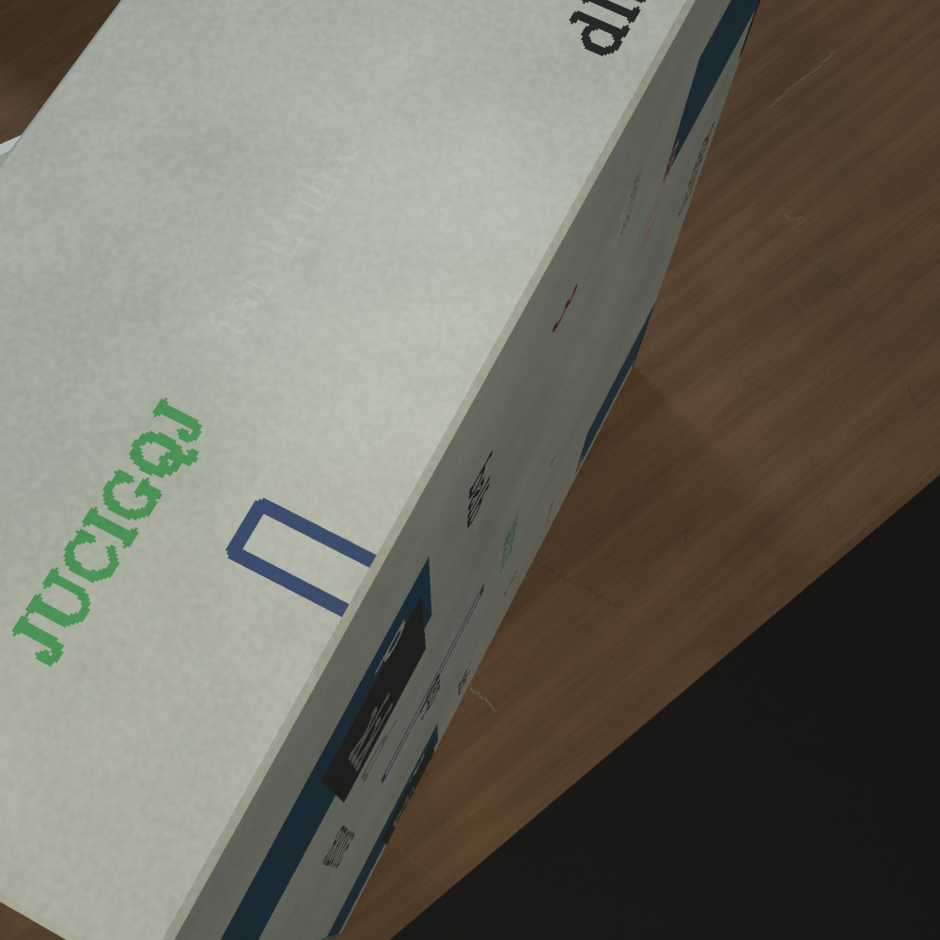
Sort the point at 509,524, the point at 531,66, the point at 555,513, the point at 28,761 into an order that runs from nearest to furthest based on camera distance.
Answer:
the point at 28,761, the point at 531,66, the point at 509,524, the point at 555,513

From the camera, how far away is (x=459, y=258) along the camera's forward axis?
0.130 metres

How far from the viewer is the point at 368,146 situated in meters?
0.134

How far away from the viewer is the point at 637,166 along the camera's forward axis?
0.531 ft

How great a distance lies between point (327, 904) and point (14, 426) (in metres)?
0.140

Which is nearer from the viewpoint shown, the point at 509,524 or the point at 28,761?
the point at 28,761

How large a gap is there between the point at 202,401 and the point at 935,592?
1241 mm

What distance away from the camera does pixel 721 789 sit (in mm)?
1191

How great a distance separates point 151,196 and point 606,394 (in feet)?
0.614

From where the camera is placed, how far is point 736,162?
1.240ft

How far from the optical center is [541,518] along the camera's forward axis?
0.964 ft

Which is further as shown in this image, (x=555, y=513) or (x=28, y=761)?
(x=555, y=513)

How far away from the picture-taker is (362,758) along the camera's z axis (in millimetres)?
178

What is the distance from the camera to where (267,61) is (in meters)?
0.137

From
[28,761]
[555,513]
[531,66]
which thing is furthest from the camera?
[555,513]

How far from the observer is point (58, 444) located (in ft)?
0.402

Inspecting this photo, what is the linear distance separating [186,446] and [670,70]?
0.073m

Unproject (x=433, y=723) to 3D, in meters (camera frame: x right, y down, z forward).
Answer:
(-0.008, 0.055, 0.273)

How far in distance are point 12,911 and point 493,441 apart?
0.721 feet

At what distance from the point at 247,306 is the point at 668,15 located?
5.7 cm

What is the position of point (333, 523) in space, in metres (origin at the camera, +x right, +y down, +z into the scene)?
(-0.013, 0.005, 0.120)

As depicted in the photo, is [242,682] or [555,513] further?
[555,513]

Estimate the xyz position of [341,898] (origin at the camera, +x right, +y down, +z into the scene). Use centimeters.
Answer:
(-2.6, 8.7, 25.7)
